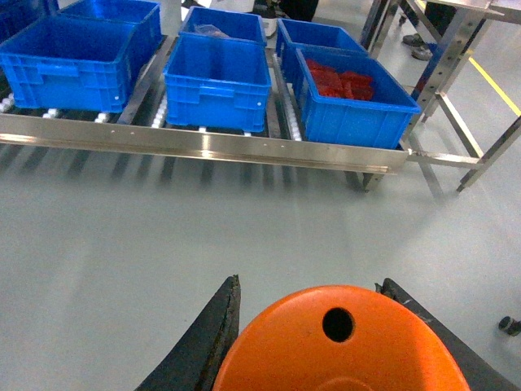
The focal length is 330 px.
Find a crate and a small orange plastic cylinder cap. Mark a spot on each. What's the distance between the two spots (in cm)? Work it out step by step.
Crate: at (223, 101), depth ≈ 101.5 cm
Small orange plastic cylinder cap: at (326, 338), depth ≈ 6.4 cm
Offset across the image ≈ 37.2 cm
Depth offset = 101.5 - 6.4 = 95.1 cm
Total distance = √(offset across the image² + depth offset²) = √(37.2² + 95.1²) = 102.1 cm
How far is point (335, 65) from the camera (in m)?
1.393
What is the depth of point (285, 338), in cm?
6.5
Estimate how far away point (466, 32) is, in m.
1.007
